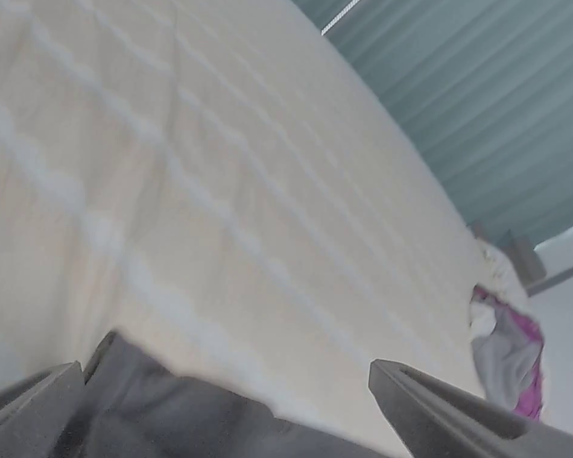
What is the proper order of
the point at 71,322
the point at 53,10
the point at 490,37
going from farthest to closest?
the point at 490,37 > the point at 53,10 > the point at 71,322

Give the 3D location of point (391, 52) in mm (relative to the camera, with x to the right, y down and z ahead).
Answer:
(521, -818, 1349)

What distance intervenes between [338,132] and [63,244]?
46.7 centimetres

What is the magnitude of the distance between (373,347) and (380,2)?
1513 mm

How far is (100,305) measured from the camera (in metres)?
0.125

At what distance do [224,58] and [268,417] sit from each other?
0.364 m

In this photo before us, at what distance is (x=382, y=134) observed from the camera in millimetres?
835

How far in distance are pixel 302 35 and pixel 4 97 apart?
2.722 feet

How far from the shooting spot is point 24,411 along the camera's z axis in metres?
0.052

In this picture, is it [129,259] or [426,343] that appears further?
[426,343]

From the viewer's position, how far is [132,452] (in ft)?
0.344

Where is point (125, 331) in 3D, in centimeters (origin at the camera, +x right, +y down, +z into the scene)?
(-7.3, 4.9, 13.0)

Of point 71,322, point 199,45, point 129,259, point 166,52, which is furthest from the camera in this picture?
point 199,45

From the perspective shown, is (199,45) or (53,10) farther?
(199,45)

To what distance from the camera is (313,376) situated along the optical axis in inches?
8.38

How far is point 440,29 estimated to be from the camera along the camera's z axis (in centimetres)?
124.0

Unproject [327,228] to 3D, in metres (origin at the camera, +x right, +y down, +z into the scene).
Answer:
(0.041, -0.001, 0.323)

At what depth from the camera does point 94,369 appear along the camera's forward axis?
111mm

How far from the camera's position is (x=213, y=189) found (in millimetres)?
220

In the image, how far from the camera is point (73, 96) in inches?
6.16

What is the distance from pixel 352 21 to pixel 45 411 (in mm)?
1644

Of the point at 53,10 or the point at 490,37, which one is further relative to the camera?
the point at 490,37

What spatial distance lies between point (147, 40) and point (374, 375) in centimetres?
31.0
